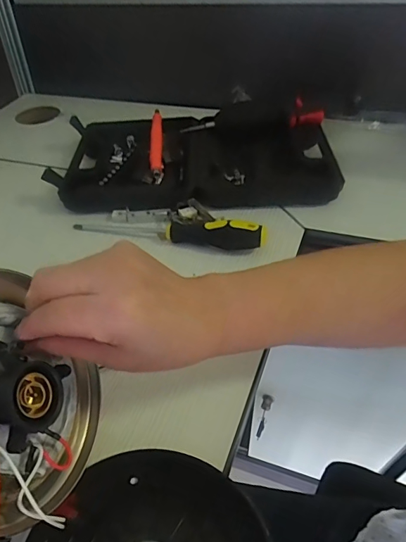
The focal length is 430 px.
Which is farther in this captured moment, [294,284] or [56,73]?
[56,73]

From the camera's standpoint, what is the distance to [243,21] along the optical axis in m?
0.673

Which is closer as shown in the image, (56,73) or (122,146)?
(122,146)

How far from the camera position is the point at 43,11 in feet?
2.541

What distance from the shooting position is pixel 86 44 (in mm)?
804

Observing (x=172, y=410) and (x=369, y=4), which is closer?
(x=172, y=410)

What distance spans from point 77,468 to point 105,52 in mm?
757

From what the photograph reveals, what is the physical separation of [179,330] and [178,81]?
0.686 m

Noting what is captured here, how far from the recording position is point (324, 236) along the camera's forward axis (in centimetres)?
50.2

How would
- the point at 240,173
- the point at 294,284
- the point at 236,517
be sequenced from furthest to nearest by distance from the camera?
the point at 240,173
the point at 294,284
the point at 236,517

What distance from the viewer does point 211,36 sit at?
0.710 metres

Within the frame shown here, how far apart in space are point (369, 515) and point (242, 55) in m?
0.673

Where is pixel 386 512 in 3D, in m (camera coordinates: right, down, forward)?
(0.200, 0.266, 0.457)

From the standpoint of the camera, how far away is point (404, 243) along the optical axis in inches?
13.72

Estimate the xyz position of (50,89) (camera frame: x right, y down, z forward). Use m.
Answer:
(-0.314, -0.362, 0.899)

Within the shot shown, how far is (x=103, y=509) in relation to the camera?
0.258 m

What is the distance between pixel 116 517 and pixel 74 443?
55 mm

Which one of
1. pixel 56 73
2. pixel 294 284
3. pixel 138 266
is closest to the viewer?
pixel 138 266

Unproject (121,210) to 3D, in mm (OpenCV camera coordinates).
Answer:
(-101, -71, 526)

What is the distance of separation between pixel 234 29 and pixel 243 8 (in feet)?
0.121

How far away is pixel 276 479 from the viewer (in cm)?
98.0

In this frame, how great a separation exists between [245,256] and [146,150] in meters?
0.239

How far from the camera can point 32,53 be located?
0.846 m
